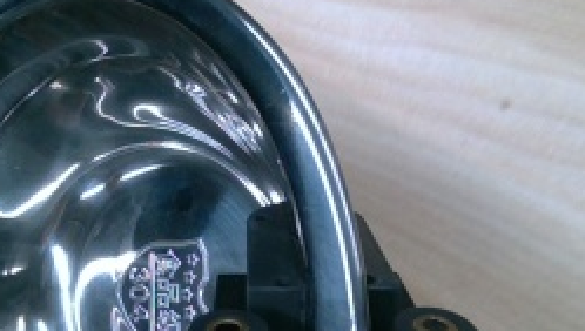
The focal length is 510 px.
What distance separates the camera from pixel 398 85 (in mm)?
203

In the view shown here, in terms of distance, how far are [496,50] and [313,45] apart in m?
0.070

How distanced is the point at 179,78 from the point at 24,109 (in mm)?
59

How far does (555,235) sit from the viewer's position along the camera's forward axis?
0.573 ft

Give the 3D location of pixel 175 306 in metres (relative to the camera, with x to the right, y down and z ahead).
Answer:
(-0.035, 0.042, 0.147)

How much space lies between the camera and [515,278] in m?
0.173

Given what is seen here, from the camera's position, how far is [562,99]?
189 millimetres

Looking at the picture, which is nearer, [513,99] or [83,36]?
[83,36]

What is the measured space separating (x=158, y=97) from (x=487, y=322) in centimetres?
12.8

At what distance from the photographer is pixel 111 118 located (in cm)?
16.0

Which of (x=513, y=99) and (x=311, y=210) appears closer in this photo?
(x=311, y=210)

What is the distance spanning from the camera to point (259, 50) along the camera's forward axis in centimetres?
8.5

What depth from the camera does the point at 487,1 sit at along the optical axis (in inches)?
8.15

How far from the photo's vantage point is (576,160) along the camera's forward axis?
0.595ft

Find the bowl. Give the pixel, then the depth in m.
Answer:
[55,257], 0.165 m

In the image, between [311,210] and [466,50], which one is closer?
[311,210]

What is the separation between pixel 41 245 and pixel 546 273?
0.554 feet

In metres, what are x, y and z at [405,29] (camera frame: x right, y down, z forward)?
(0.044, -0.053, 0.210)
